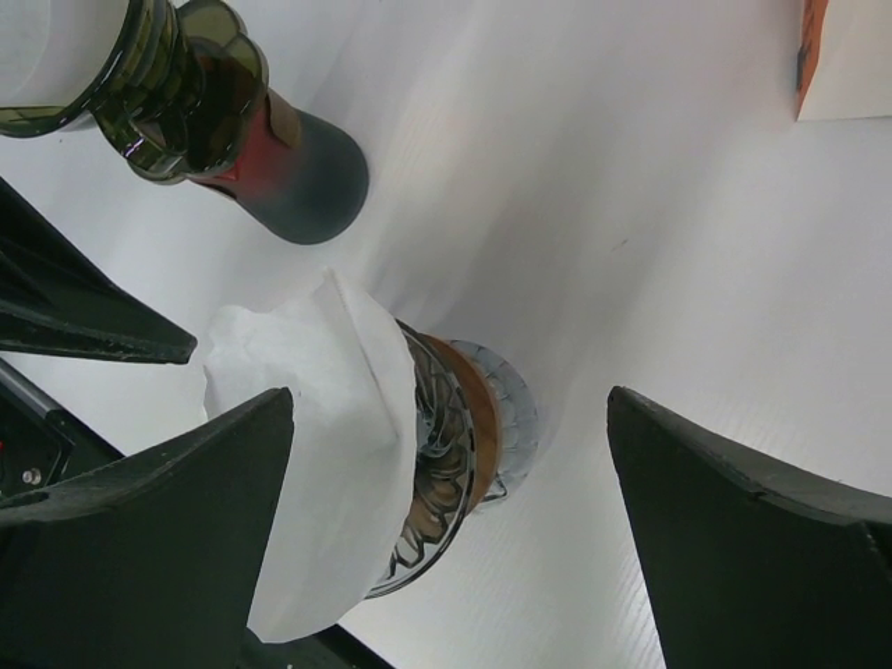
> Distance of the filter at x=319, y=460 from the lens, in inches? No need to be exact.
about 7 inches
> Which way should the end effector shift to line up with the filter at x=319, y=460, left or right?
left
